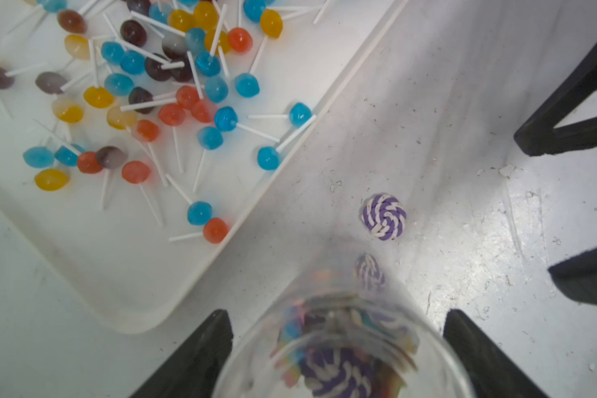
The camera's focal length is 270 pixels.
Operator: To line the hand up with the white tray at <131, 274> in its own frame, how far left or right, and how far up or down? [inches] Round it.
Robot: Left 5 in, down 2 in.
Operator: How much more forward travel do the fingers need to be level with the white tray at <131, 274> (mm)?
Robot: 64 mm.
